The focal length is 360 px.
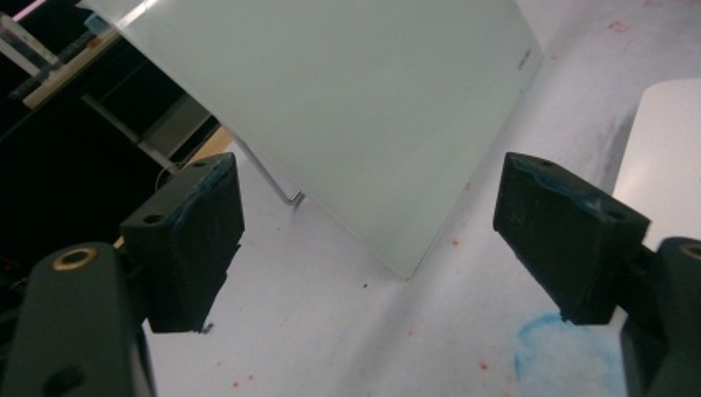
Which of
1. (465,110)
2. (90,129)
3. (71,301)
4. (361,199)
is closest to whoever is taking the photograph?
(71,301)

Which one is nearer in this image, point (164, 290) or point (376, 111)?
point (164, 290)

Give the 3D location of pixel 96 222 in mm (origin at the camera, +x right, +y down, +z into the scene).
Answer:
(-1100, 102, 1542)

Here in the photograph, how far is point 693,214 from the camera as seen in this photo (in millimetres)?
155

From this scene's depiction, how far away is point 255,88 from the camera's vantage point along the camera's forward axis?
165mm

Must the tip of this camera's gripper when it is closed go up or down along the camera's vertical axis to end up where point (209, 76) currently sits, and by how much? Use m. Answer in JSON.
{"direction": "up", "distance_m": 0.048}

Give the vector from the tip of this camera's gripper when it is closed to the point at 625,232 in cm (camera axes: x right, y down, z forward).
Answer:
(4.8, 1.1, -3.9)

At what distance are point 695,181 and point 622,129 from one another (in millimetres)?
63

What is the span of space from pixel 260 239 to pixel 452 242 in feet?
0.535

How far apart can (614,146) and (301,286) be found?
0.219 meters

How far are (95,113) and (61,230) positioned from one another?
0.526 m

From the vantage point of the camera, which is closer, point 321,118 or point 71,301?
point 71,301

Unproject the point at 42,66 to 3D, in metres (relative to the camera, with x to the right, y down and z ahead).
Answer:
(-0.890, -0.381, 1.028)

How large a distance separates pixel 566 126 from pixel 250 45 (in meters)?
0.203

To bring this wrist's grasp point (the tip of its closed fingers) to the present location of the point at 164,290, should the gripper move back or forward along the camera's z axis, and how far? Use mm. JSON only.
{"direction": "back", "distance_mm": 33}

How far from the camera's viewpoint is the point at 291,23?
0.568 feet

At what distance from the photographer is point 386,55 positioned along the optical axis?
0.662 ft

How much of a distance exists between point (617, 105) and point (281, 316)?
10.31 inches

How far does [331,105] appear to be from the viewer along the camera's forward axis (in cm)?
18.5

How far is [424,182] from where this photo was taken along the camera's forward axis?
221mm

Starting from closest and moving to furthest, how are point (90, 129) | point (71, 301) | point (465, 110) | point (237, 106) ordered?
point (71, 301), point (237, 106), point (465, 110), point (90, 129)

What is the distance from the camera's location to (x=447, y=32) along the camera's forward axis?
22.5 centimetres

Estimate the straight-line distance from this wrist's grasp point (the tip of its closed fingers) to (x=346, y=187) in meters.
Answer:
0.083

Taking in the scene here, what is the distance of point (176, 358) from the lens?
269 millimetres

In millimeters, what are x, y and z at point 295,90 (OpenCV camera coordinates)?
(-27, -53, 175)

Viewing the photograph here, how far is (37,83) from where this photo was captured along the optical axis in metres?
1.054
